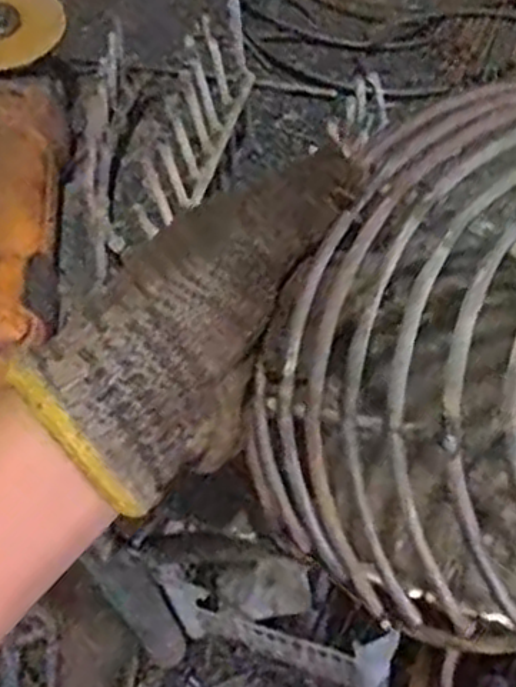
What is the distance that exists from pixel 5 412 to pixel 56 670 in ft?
3.530

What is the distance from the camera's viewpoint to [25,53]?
0.561 metres

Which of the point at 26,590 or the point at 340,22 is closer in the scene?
the point at 26,590

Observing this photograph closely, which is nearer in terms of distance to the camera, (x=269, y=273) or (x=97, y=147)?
(x=269, y=273)

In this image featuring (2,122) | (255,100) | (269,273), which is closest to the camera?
(269,273)

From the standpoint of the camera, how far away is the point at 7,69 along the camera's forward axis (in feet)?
1.820

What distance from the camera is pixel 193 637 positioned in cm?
130.7

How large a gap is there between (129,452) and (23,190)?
0.816ft

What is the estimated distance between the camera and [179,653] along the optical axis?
1308 mm

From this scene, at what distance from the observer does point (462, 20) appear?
2.106ft

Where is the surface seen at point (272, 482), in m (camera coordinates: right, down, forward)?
(0.006, 0.054, 0.368)

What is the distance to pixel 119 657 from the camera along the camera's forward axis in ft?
4.292

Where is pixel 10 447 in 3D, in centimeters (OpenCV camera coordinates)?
(-8.6, 3.6, 33.2)

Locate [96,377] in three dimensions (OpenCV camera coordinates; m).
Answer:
(-0.055, 0.011, 0.321)

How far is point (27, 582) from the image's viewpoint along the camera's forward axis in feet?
1.113

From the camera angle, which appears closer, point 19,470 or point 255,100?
point 19,470

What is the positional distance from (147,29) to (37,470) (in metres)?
0.474

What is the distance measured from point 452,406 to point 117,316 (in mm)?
125

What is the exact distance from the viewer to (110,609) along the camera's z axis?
1.319 m

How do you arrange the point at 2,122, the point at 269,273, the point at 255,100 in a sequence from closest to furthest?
the point at 269,273 < the point at 2,122 < the point at 255,100

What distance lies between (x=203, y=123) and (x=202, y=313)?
0.818ft

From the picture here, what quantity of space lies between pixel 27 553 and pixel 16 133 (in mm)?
289

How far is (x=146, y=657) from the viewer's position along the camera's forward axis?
1.306m
